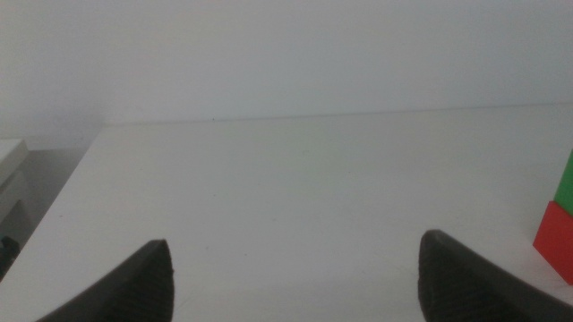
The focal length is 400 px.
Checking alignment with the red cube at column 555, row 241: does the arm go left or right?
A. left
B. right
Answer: B.
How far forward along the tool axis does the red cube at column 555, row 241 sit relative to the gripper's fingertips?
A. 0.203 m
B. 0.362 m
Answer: A.
